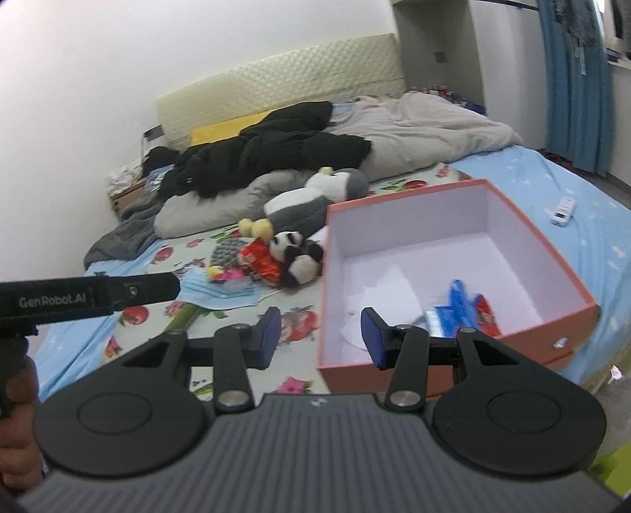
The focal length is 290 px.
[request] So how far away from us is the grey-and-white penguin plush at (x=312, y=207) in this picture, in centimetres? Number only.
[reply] 62.2
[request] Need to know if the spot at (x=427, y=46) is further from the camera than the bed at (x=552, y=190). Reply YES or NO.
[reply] YES.
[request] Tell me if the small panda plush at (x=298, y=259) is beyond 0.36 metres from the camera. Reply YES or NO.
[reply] YES.
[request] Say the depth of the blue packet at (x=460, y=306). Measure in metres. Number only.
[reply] 0.352
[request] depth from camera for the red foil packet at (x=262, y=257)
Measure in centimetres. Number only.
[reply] 57.2
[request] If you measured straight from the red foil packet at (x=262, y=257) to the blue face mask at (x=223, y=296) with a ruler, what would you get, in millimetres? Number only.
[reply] 116
